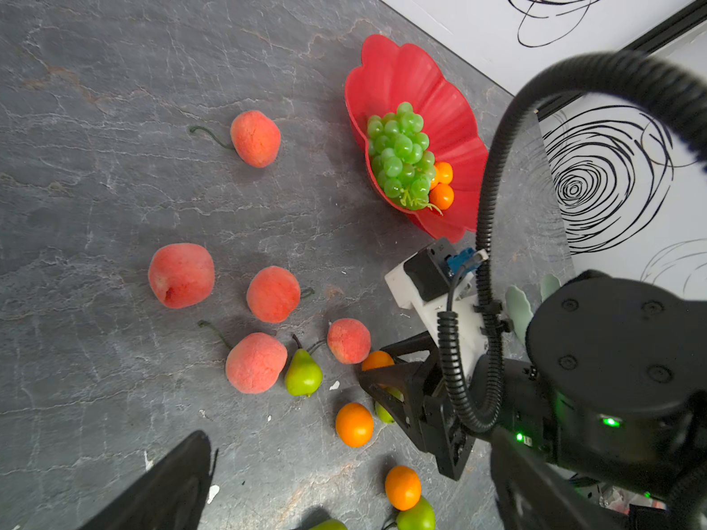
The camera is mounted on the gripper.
The orange near (404, 481) stays put; to reach it, must the red flower-shaped fruit bowl near (397, 75) move farther from the camera or closer to it?
[a] closer [b] farther
a

So the gripper opens to 1.5 cm. Is the orange near (404, 481) narrow enough for it?
[a] Yes [b] No
b

For the orange near (404, 481) to reach the red flower-shaped fruit bowl near (397, 75), which vertical direction in the image does it need to move?
[a] up [b] down
a

